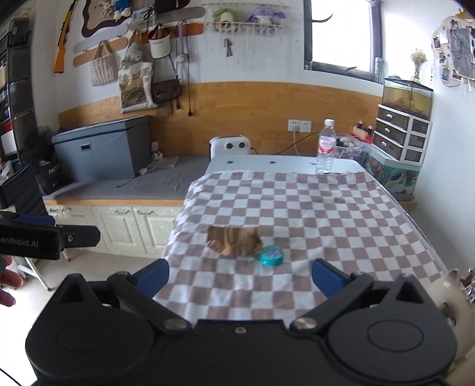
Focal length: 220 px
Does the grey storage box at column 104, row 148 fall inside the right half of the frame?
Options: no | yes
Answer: no
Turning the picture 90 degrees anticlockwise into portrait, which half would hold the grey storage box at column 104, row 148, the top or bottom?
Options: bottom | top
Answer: bottom
